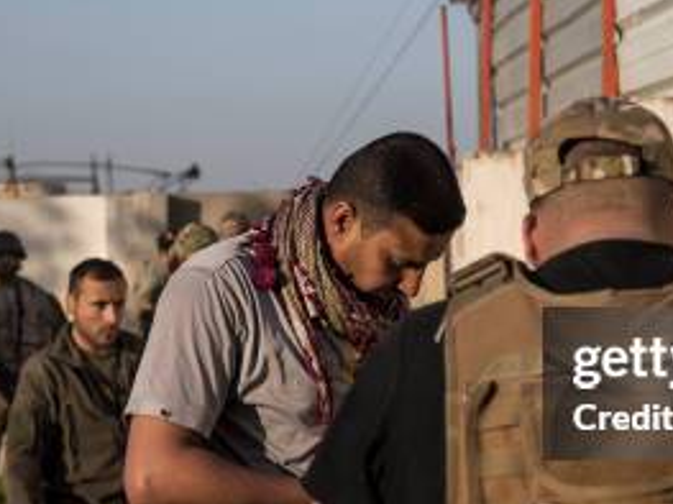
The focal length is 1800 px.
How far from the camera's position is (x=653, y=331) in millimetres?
2252

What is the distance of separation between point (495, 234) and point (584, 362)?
7546mm

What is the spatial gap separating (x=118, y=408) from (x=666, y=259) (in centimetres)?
407

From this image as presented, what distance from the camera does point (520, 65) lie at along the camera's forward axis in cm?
972

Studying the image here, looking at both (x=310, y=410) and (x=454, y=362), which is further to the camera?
(x=310, y=410)

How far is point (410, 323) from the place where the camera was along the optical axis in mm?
2434

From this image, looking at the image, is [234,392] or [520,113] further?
[520,113]

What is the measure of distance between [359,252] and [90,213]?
12.5m

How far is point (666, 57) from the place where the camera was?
6.75 m

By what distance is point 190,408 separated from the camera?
3.36m

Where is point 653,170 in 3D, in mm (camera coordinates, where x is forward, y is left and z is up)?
(2393, -424, 109)

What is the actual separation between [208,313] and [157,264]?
23.2 feet

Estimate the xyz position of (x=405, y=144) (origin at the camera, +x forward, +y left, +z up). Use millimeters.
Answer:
(3338, -128, 199)

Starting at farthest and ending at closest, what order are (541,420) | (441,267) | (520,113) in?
(441,267)
(520,113)
(541,420)

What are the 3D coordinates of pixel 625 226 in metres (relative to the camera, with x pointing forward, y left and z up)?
(2.37, -0.38, 0.03)

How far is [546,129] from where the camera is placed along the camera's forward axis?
8.18 feet

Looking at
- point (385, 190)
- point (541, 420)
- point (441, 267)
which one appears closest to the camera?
point (541, 420)

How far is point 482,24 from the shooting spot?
11124 mm

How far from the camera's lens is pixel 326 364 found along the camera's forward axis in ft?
11.4

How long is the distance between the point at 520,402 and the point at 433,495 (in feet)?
0.63

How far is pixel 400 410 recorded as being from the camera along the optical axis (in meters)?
2.38

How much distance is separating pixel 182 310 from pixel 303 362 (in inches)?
9.9

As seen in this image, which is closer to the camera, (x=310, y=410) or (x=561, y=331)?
(x=561, y=331)
